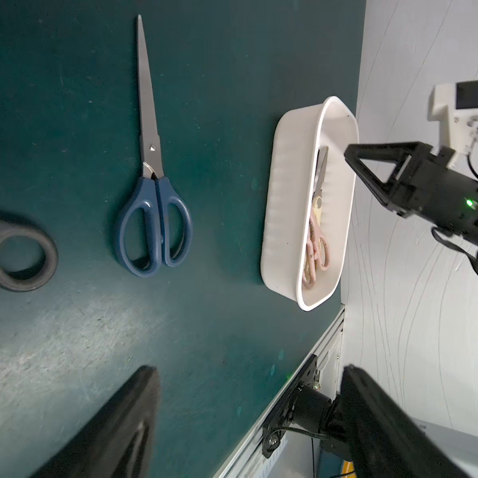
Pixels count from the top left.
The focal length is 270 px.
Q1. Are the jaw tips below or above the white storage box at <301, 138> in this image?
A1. In the image, the jaw tips are below the white storage box at <301, 138>.

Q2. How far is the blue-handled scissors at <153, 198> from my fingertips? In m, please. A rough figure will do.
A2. Approximately 0.15m.

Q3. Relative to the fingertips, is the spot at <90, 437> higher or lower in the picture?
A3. In the picture, the spot at <90, 437> appears lower than the fingertips.

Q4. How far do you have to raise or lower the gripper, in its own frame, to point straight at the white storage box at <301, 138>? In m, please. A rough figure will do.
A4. Move the gripper 0.04m up.

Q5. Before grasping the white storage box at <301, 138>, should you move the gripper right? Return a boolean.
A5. true

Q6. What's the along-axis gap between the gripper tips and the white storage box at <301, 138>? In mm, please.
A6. 253mm more.

